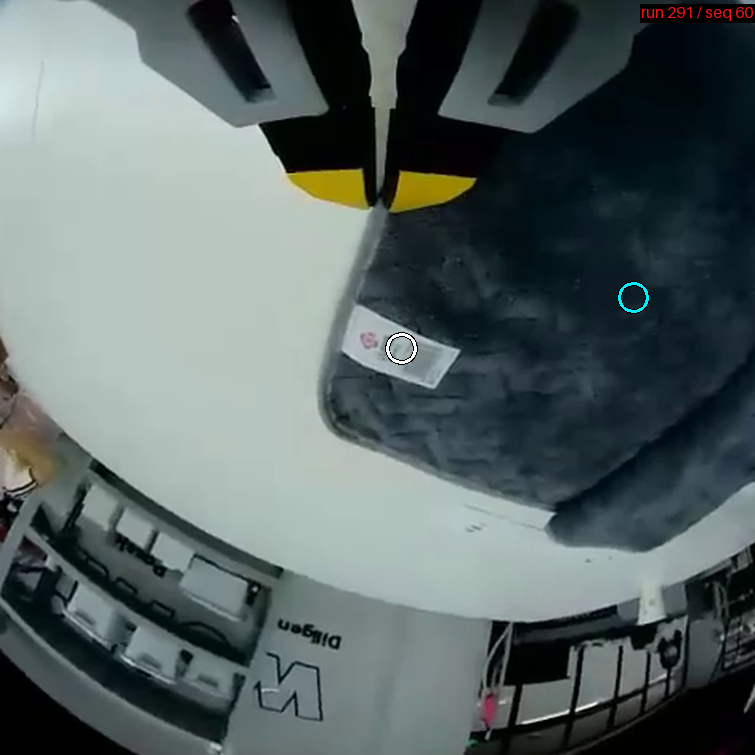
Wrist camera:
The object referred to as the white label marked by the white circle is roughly 52 mm long.
